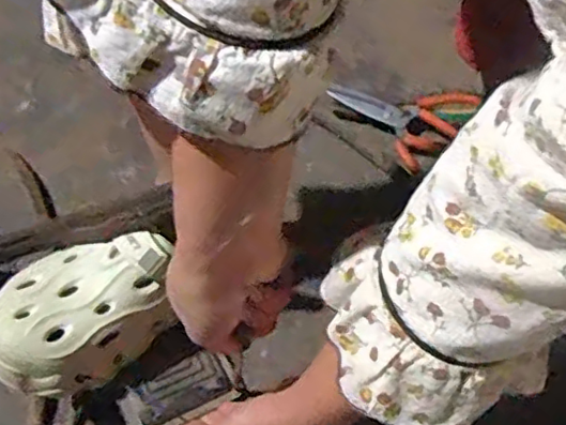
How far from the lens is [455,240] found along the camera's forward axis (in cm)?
30.2

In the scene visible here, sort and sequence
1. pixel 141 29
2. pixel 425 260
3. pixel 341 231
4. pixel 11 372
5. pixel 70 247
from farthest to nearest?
pixel 341 231
pixel 70 247
pixel 11 372
pixel 425 260
pixel 141 29

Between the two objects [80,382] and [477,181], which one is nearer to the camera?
[477,181]

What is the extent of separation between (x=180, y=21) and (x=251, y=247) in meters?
0.13

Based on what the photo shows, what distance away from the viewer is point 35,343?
0.49 meters

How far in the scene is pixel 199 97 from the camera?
0.29 metres

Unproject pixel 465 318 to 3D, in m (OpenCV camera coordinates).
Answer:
(0.087, 0.050, 0.308)

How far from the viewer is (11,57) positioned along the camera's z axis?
0.78m

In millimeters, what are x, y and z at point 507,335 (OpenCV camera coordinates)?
(104, 57, 301)

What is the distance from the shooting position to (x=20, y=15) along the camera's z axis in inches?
31.63

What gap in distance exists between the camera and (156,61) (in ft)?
0.97

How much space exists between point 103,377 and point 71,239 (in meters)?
0.11

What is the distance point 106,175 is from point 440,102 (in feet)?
1.15

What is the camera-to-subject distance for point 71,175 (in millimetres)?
700

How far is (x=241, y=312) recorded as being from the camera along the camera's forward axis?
38.6 centimetres

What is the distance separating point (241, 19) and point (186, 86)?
3.6 cm

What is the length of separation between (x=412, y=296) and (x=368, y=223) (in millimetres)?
325

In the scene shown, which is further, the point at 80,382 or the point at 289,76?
the point at 80,382

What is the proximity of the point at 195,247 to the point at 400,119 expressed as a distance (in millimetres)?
387

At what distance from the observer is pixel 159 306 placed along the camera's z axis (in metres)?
0.53

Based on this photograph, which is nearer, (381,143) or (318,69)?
(318,69)

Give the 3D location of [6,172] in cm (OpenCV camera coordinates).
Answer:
(-28.2, -4.0, 70.0)

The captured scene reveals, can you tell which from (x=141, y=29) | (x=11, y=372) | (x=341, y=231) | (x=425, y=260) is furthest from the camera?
(x=341, y=231)
